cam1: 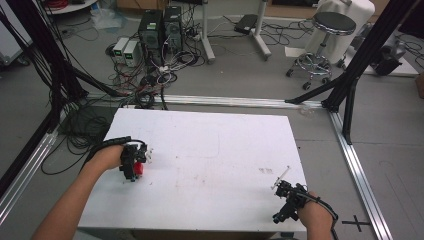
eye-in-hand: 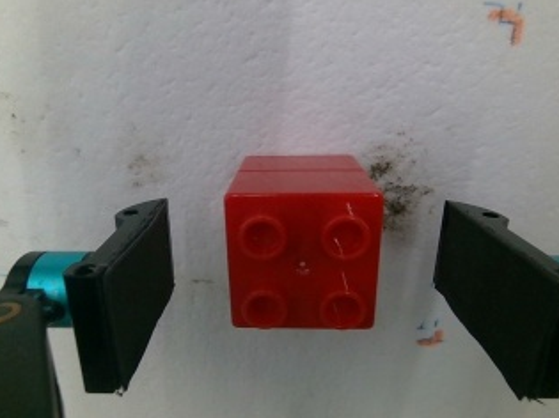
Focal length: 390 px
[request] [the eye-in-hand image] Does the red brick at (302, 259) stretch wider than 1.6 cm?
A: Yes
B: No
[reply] A
